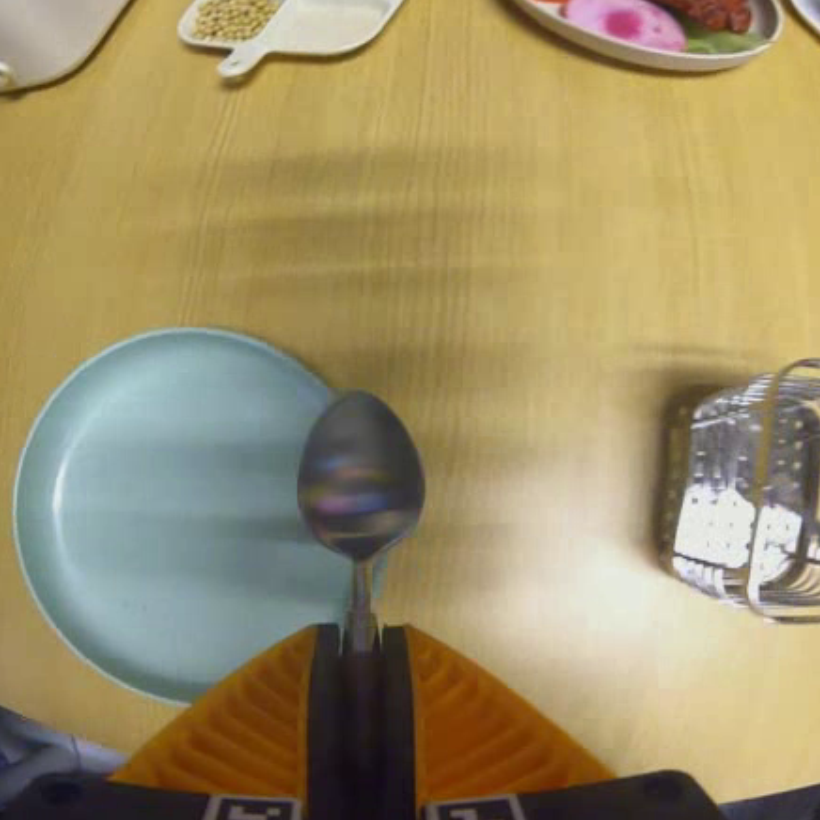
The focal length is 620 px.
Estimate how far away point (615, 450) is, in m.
0.279
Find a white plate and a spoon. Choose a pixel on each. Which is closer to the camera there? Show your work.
White plate: at (328, 21), depth ≈ 35.1 cm
Spoon: at (378, 491), depth ≈ 15.7 cm
Depths: 15.7 < 35.1
Closer to the camera: spoon
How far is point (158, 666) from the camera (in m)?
0.287
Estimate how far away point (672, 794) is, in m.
0.060
